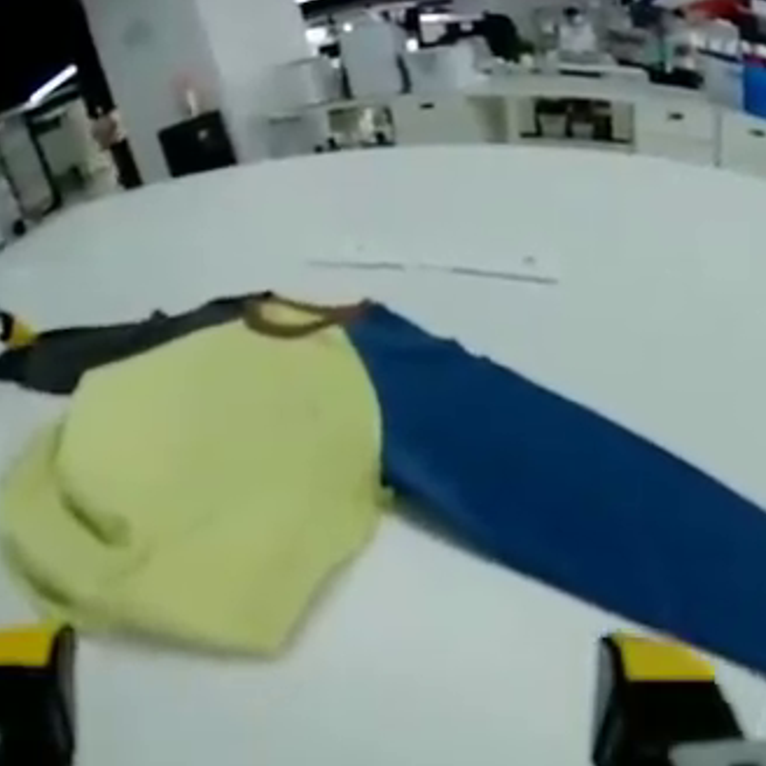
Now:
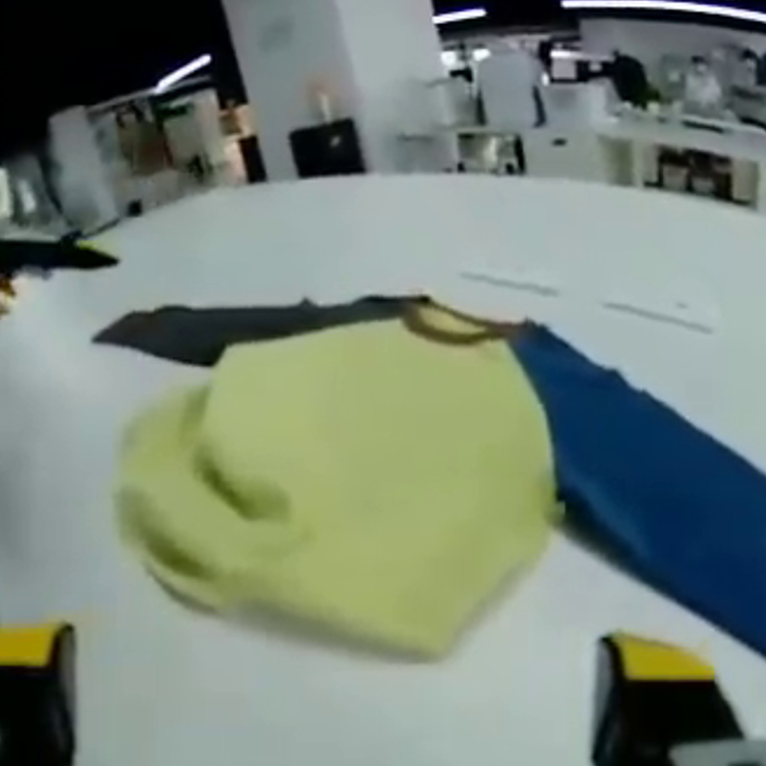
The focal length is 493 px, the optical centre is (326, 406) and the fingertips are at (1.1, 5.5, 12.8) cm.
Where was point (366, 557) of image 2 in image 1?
[198, 568]
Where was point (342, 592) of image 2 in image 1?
[179, 604]
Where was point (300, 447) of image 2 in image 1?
[146, 465]
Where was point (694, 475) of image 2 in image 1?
[536, 436]
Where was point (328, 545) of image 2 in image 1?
[168, 561]
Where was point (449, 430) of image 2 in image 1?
[282, 427]
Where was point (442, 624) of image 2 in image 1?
[275, 623]
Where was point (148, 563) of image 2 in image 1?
[29, 595]
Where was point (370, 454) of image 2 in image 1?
[208, 463]
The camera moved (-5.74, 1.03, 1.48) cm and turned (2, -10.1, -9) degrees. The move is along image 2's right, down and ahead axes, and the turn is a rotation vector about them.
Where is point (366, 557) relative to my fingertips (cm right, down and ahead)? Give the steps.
Match in image 1: (198, 568)
Lens distortion: too large to triangulate
Estimated depth ≈ 24.0 cm
Right of the camera ≈ 2.0 cm
Down from the camera ≈ 7.6 cm
Offset = (right, down, depth) - fingertips = (2.0, 7.6, 24.0) - (1.1, 5.5, 12.8) = (0.9, 2.1, 11.2) cm
Is that point where the fingertips would close? no
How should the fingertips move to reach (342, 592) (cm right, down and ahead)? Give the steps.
Match in image 1: (179, 604)
Lens distortion: too large to triangulate
Estimated depth ≈ 22.8 cm
Right of the camera ≈ 0.7 cm
Down from the camera ≈ 9.0 cm
Offset = (right, down, depth) - fingertips = (0.7, 9.0, 22.8) - (1.1, 5.5, 12.8) = (-0.4, 3.5, 10.0) cm
Is that point where the fingertips would close? no
